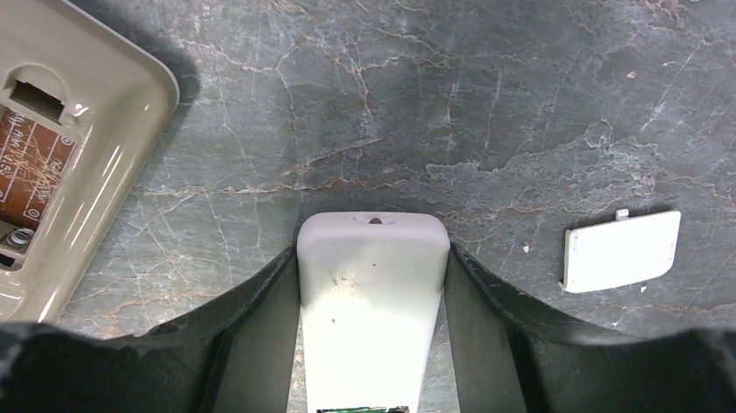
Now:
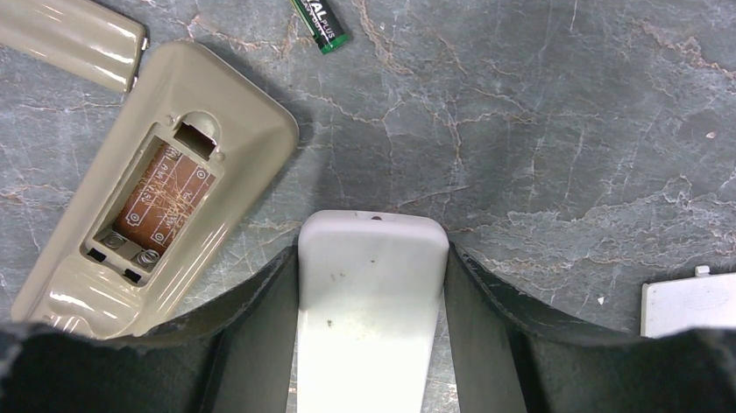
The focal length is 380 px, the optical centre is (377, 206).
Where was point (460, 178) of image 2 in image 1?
[371, 131]
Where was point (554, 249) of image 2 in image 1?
[476, 201]
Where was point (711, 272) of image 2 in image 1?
[630, 215]
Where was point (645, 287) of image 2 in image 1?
[568, 233]
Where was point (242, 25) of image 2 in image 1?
out of view
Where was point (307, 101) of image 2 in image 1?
[184, 48]
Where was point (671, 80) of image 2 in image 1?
[591, 13]
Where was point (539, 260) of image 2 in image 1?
[462, 212]
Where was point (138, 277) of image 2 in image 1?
[12, 261]
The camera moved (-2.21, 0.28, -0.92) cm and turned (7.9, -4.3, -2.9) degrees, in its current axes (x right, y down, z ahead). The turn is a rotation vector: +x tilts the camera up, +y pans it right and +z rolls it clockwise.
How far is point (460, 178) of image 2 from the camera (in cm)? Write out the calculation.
Match in image 1: (371, 131)
Lens distortion: small
With the camera's turn undone = (371, 131) rotated by (-7.9, 4.3, 2.9) degrees = (402, 185)
Disparity in x = 402 - 460 = -58 px
Pixels from centre = 402 - 377 = 25 px
Depth = (focal length * move right - pixels from centre * move ahead) / disparity = (380 * (-2.21) - 25 * (-0.92)) / (-58) = (-839.8 - (-23)) / (-58) = -816.8 / (-58) = 14.1 cm
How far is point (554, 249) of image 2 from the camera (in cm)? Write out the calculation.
Match in image 1: (476, 201)
Lens distortion: small
With the camera's turn undone = (476, 201) rotated by (-7.9, 4.3, 2.9) degrees = (507, 260)
Disparity in x = 507 - 554 = -47 px
Pixels from centre = 507 - 377 = 130 px
Depth = (focal length * move right - pixels from centre * move ahead) / disparity = (380 * (-2.21) - 130 * (-0.92)) / (-47) = (-839.8 - (-119.6)) / (-47) = -720.2 / (-47) = 15.3 cm
